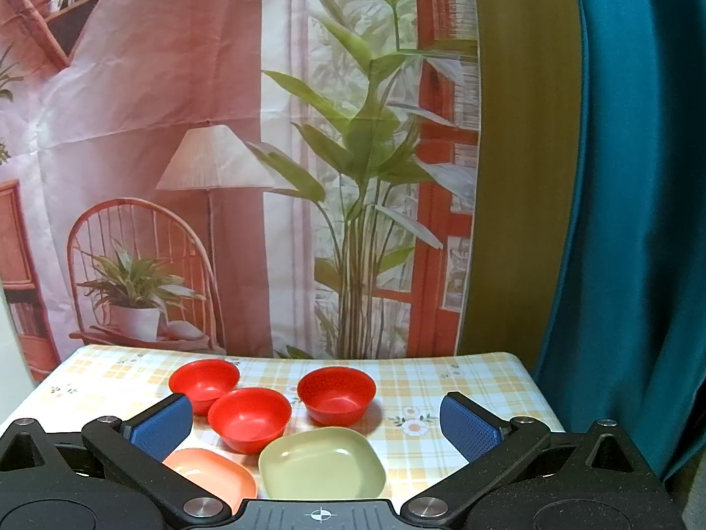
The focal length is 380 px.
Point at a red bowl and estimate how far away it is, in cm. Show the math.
Pixel: (250, 417)
Edge pixels: (221, 437), (282, 394)
Size in pixels = √((282 - 221)² + (437 - 394)²) = 75 px
Physical size ≈ 11.1 cm
Distance = focal length · physical size / size in pixels = 380 · 11.1 / 75 = 56.2 cm
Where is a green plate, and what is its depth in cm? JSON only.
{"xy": [324, 463], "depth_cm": 49.3}
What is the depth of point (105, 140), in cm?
68.2
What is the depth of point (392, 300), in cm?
75.7
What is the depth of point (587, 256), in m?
0.58
